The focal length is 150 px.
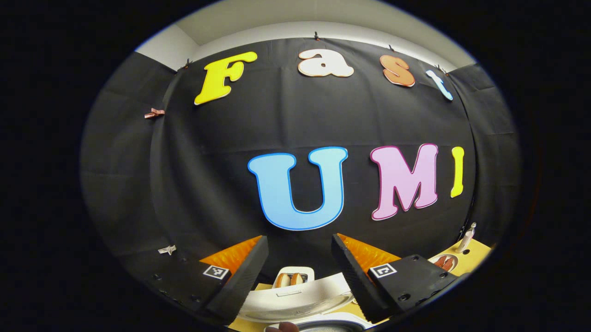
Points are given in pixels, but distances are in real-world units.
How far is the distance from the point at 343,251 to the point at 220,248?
60.6 cm

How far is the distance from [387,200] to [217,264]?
518 mm

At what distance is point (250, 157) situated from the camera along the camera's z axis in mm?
467

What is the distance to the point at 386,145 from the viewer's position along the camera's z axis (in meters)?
0.436

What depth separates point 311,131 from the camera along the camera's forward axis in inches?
18.09

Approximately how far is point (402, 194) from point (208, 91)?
906mm

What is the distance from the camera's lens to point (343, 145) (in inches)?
17.95

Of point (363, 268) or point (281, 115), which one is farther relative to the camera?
point (281, 115)

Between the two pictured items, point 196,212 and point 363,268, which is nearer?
point 363,268

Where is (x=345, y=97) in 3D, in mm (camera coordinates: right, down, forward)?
(173, -294, 453)

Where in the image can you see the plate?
(454, 263)

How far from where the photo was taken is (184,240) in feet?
1.505

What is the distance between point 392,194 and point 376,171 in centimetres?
11.2

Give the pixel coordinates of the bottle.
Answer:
[467,237]

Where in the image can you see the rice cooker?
(295,302)

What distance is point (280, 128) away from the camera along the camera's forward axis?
18.19 inches

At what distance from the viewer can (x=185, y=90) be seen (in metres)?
0.464

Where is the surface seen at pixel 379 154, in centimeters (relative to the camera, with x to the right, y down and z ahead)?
(27.8, -5.8, 43.8)

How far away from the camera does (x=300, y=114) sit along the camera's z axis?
0.459 meters
